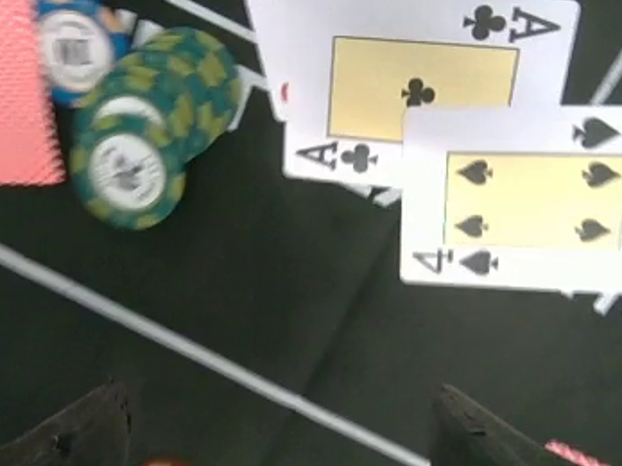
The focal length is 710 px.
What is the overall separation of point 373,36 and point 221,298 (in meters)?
0.114

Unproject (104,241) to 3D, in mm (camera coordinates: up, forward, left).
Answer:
(-3, 281, 83)

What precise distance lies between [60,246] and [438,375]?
16.1cm

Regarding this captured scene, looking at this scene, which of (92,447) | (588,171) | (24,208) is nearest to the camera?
(92,447)

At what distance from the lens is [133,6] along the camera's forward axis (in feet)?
0.805

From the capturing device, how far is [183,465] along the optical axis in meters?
0.314

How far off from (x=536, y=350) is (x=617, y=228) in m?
0.053

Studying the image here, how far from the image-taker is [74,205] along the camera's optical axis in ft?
0.912

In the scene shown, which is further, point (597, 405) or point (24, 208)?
point (24, 208)

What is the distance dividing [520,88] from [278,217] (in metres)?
0.093

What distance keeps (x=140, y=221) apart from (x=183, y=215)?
24 mm

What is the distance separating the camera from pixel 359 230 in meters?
0.257

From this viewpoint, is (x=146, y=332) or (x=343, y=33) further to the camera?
(x=146, y=332)

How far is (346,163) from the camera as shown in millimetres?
249

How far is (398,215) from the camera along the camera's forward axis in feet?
0.826

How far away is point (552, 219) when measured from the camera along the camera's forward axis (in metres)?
0.241

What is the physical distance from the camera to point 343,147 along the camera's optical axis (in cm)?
24.7

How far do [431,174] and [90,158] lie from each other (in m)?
0.117

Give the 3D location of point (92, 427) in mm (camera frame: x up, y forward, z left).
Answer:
(-33, 117, 38)

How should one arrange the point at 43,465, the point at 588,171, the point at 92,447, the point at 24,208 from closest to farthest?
the point at 43,465, the point at 92,447, the point at 588,171, the point at 24,208

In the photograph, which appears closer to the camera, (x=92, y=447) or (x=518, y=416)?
(x=92, y=447)

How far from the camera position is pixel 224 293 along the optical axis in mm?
277

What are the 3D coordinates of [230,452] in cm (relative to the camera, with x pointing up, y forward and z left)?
(-9.8, 30.6, 3.6)
